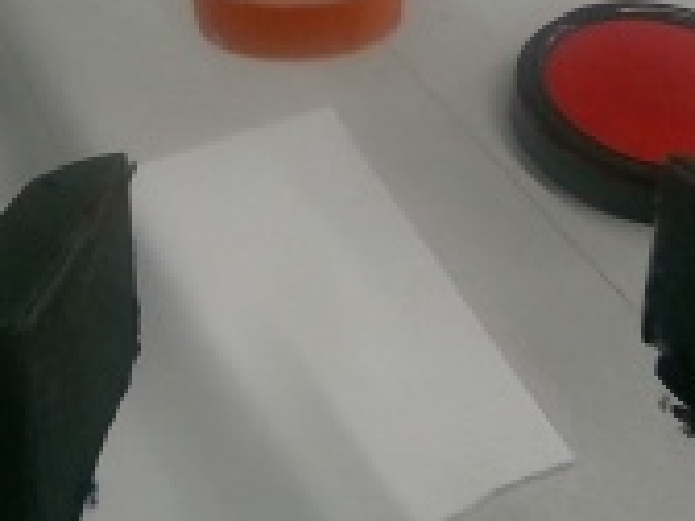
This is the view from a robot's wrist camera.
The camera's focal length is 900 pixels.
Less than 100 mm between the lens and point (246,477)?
no
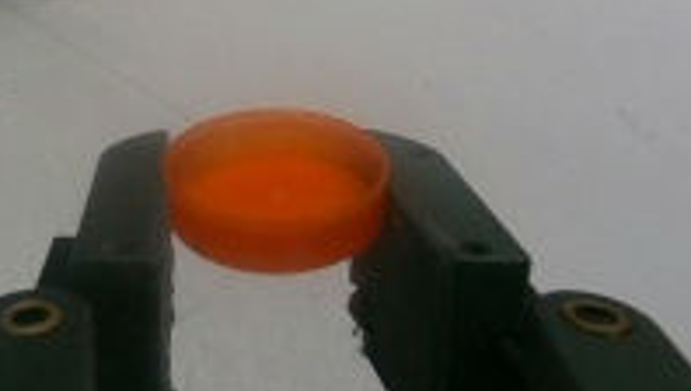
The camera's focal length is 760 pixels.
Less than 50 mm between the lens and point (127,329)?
no
